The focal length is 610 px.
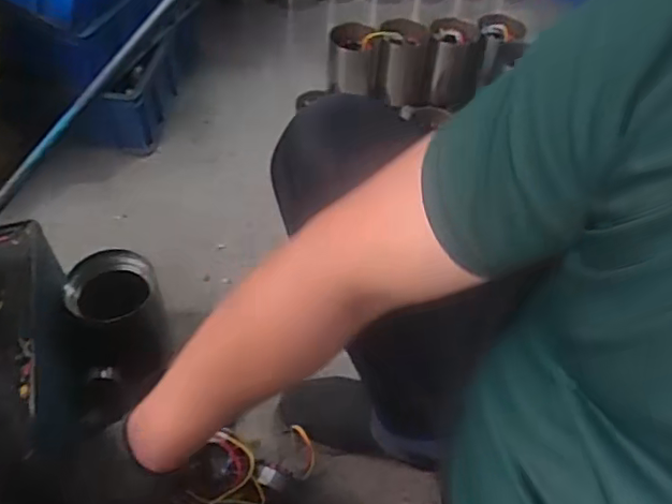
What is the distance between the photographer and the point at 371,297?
1.392 ft

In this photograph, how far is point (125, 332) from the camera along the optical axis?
81.2 centimetres

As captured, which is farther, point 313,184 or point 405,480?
point 405,480

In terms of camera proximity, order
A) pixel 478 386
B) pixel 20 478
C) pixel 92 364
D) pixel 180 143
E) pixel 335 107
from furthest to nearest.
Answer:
pixel 180 143
pixel 92 364
pixel 20 478
pixel 335 107
pixel 478 386

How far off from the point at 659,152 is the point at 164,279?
0.91m

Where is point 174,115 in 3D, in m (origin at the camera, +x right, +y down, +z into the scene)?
(-0.361, -0.306, 1.352)

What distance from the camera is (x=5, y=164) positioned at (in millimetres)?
1296

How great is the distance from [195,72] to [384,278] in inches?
44.47

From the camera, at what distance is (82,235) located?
3.497 ft

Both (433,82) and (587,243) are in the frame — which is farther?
(433,82)

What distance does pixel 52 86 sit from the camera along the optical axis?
3.583ft

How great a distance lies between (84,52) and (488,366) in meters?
0.94

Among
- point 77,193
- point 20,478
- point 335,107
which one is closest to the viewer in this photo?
point 335,107

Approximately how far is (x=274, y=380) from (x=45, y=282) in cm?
43.4

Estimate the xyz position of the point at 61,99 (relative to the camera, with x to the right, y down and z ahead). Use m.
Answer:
(-0.511, -0.285, 1.130)

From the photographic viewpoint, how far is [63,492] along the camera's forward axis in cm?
64.2

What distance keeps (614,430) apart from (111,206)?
40.71 inches

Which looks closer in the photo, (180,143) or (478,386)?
(478,386)

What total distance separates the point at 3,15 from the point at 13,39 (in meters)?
0.05

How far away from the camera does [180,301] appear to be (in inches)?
40.89

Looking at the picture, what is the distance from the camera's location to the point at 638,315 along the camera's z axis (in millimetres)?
270

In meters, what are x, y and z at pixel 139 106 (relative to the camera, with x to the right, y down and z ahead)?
(-0.377, -0.279, 1.161)

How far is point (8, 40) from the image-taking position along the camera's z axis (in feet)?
3.17
